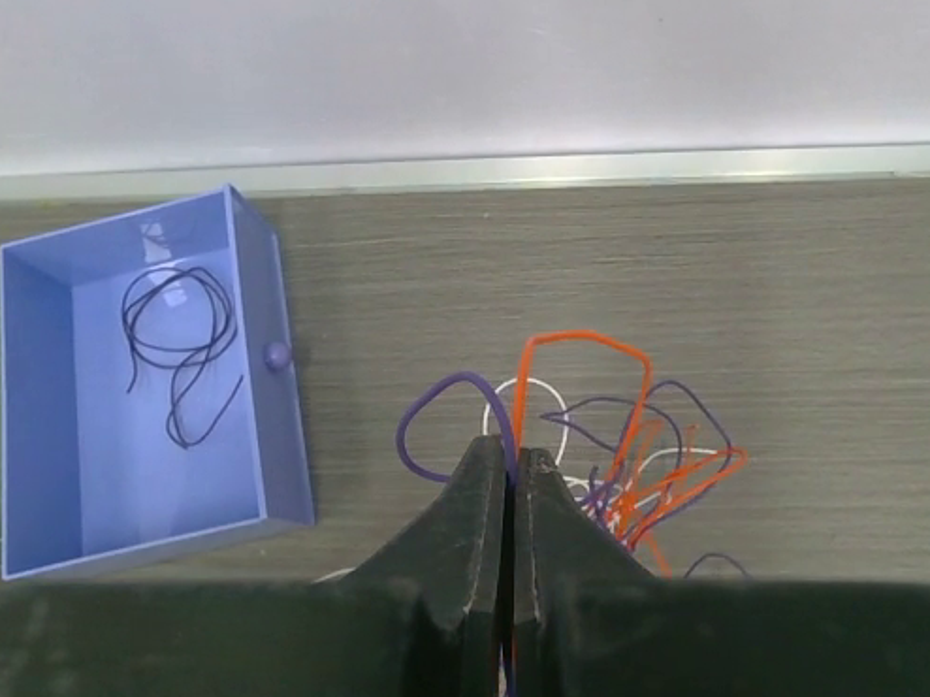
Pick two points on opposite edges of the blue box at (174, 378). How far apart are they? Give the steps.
Actual size ≈ 18.1 cm
Edges: (3, 401), (290, 363)
Size in pixels = √((290 - 3)² + (401 - 363)²) = 290 px
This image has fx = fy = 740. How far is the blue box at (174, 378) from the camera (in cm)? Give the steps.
Distance = focal length · actual size / size in pixels = 740 · 18.1 / 290 = 46.2 cm
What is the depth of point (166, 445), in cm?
51.4
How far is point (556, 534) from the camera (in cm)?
9.4
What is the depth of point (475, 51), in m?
0.46
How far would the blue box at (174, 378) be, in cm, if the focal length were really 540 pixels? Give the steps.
Distance = focal length · actual size / size in pixels = 540 · 18.1 / 290 = 33.7 cm
